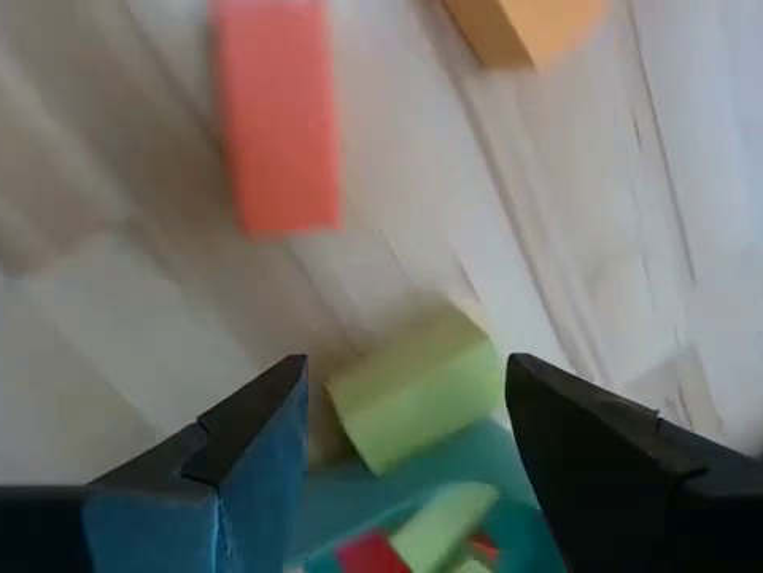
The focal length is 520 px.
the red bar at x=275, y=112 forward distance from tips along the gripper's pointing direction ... 4.7 cm
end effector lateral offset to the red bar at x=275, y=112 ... Left 3.4 cm
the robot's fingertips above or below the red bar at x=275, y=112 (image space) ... Below
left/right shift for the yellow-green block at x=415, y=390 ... Right 0.7 cm
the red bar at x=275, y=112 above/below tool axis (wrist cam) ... Up 5.2 cm
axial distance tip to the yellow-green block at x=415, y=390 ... 6.0 cm
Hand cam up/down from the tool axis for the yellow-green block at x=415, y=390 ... Down
